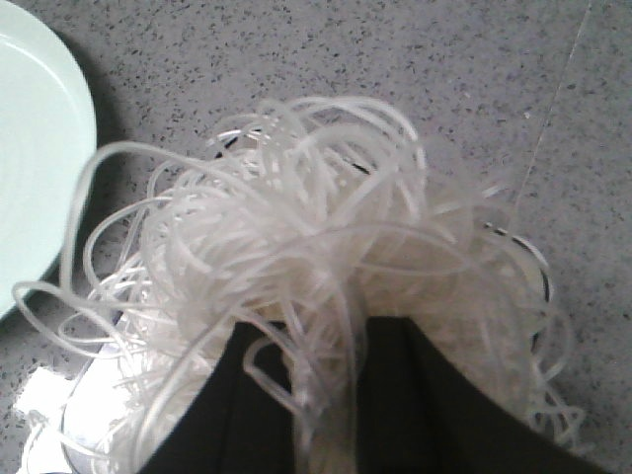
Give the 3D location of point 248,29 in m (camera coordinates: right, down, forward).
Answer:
(-0.033, -0.100, 0.249)

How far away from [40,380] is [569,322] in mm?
219

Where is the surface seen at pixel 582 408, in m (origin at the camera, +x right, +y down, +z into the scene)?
(0.110, 0.074, 0.200)

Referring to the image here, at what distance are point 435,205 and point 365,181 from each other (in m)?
0.023

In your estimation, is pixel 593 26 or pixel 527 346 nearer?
pixel 527 346

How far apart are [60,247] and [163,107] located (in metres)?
0.080

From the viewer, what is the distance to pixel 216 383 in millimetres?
91

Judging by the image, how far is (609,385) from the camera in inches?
7.99

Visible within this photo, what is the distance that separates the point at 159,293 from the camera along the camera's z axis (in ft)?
0.481

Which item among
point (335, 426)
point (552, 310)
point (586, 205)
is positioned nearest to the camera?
point (335, 426)

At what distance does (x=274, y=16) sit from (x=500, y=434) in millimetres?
230

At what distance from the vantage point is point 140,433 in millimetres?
129

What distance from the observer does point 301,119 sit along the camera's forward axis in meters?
0.230

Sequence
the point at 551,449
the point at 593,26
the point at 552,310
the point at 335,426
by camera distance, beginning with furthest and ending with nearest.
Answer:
the point at 593,26, the point at 552,310, the point at 335,426, the point at 551,449

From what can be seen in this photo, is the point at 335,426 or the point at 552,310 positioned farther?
the point at 552,310

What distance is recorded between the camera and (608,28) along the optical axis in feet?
0.842

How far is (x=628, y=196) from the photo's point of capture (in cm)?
22.8

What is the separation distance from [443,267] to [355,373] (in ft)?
0.130

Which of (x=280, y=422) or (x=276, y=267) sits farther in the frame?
(x=276, y=267)

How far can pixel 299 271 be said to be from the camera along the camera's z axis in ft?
0.377

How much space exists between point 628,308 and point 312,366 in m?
0.178

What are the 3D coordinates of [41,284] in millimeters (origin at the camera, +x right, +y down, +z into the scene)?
(-103, 23, 186)

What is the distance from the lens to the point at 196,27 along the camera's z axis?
0.247 m
